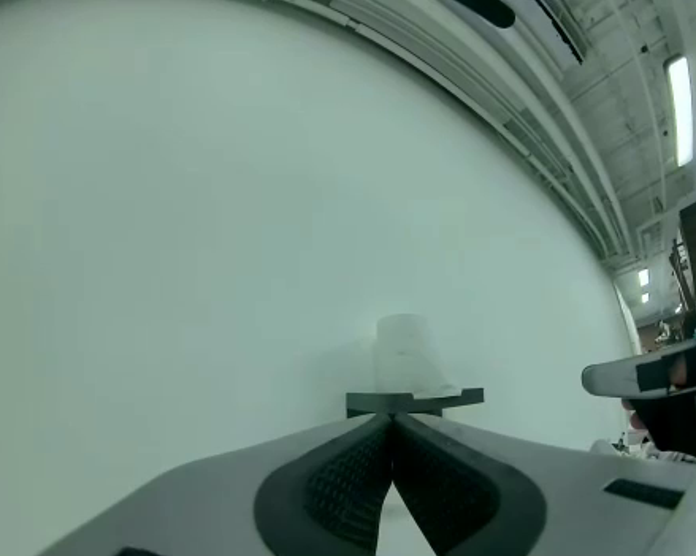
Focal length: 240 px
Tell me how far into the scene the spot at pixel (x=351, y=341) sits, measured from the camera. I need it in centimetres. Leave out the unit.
34.9

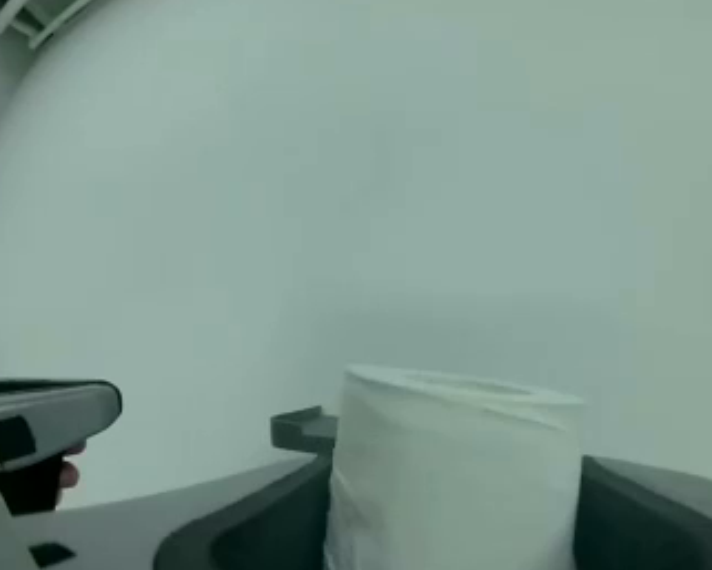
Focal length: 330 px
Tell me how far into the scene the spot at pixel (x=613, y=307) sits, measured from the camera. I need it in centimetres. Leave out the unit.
26.9

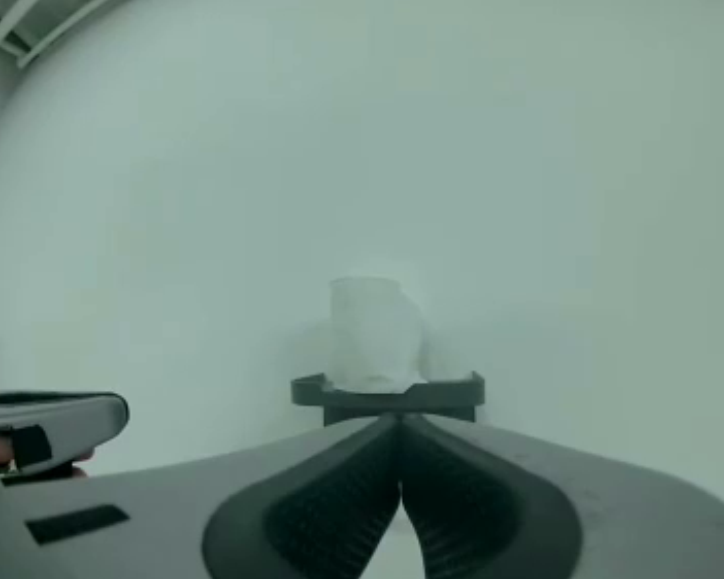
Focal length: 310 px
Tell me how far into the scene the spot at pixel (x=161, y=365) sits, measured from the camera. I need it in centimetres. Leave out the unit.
44.7

